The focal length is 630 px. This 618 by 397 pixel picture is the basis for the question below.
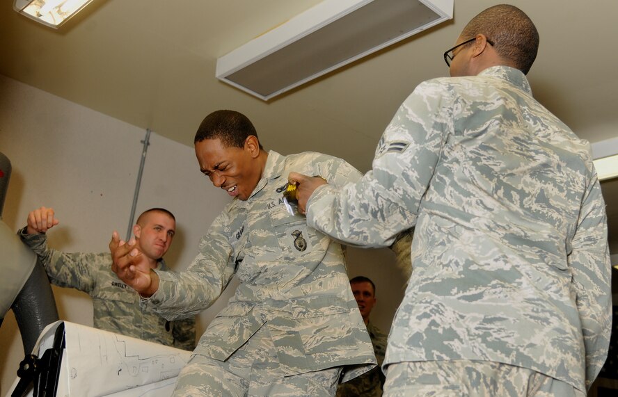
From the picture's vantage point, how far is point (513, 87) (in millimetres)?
1508

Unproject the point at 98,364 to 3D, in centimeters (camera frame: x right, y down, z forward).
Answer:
(-69, 55, 205)

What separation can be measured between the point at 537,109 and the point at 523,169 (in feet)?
0.69

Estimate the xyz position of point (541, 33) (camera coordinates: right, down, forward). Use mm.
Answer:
(1226, -875, 3307)

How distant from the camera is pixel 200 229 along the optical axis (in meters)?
5.14

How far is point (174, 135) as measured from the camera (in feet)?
16.6

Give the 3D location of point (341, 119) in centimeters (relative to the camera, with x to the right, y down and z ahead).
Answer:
(23, -57, 452)

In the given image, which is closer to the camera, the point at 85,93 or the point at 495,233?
the point at 495,233

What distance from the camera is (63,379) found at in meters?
1.91

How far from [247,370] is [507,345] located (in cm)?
105

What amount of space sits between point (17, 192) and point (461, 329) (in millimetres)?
3755

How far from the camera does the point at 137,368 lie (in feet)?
7.39

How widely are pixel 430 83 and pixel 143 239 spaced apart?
2.84 meters

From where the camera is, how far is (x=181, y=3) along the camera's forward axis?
3.33 meters

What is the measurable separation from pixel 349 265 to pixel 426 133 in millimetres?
5211

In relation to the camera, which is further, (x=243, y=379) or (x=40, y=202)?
(x=40, y=202)

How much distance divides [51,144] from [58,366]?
112 inches

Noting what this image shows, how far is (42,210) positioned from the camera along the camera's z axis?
3428 millimetres

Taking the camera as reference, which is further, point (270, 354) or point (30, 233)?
point (30, 233)

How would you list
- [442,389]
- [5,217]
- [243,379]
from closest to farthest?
1. [442,389]
2. [243,379]
3. [5,217]

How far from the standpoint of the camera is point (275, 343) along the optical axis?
2.02m

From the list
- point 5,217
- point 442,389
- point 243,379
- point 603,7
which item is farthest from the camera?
point 5,217

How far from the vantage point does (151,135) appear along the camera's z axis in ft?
16.4
